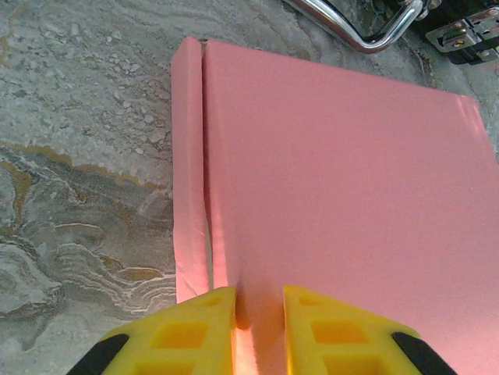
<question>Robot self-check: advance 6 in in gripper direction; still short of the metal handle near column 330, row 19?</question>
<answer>no</answer>
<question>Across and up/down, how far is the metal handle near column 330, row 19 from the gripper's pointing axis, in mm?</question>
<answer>Shift 37 mm right and 83 mm up.</answer>
